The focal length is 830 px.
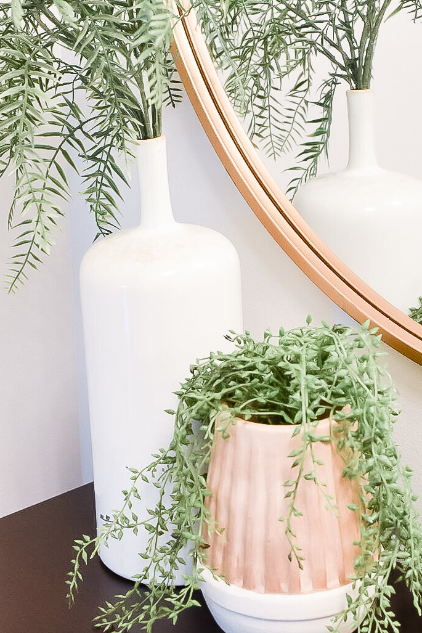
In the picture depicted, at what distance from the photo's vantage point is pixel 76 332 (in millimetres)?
1129

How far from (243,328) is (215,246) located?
0.38 feet

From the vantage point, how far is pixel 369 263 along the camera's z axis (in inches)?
29.2

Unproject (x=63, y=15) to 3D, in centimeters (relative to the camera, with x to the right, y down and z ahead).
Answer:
(-11, -23, 62)

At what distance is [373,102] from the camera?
70 cm

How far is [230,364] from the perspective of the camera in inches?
26.3

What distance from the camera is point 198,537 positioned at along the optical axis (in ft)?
2.09

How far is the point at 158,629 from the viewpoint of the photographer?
0.73 m

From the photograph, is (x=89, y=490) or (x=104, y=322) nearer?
(x=104, y=322)

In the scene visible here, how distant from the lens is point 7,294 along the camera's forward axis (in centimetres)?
104

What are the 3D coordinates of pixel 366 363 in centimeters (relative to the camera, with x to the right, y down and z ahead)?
(12, 4, 63)

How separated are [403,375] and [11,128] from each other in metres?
0.41

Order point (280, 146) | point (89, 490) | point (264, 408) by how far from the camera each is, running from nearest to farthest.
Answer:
point (264, 408) < point (280, 146) < point (89, 490)

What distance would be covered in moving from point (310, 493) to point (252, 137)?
14.2 inches

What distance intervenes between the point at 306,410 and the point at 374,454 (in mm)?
60

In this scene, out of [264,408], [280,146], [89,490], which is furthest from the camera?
[89,490]

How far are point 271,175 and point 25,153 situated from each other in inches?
9.2

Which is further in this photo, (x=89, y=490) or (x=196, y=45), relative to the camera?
(x=89, y=490)

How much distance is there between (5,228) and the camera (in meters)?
1.02

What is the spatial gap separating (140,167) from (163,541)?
338 mm

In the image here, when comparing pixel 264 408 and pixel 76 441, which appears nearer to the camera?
pixel 264 408

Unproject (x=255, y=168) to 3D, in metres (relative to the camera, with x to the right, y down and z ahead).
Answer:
(0.04, -0.14, 0.80)

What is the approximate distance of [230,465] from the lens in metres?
0.64
